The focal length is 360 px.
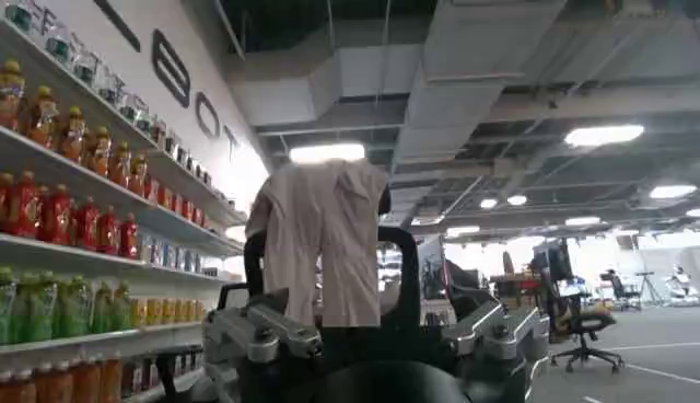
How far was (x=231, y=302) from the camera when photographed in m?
1.12

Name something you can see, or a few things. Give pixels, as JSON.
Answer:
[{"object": "pale beige cloth", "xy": [323, 234]}]

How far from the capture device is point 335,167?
579 mm
